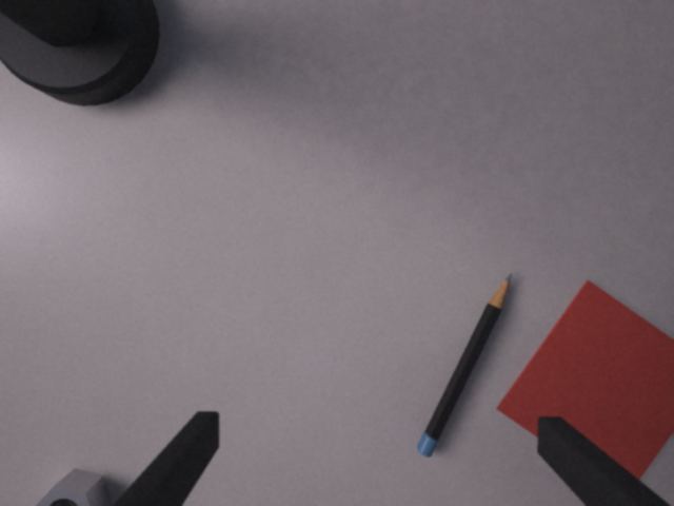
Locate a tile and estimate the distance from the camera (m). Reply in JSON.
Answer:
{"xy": [601, 380], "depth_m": 0.227}

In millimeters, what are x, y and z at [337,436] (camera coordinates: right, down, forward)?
(0, 114, 230)

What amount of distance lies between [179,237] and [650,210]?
0.948 ft

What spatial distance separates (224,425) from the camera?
230 mm

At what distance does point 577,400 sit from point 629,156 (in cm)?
15.2

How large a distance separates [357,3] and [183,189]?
0.506 ft

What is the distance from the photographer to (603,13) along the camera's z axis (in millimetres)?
225

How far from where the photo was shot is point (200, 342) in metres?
0.229

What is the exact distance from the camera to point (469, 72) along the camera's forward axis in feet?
0.741

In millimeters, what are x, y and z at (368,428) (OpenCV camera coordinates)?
(19, 109, 230)

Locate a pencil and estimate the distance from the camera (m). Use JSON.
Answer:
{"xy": [462, 371], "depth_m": 0.220}

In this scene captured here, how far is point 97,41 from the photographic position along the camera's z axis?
0.206 m

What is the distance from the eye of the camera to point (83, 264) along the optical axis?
228mm

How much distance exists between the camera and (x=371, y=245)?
228 millimetres

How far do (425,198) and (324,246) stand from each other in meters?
0.068

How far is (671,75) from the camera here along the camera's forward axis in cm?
22.6
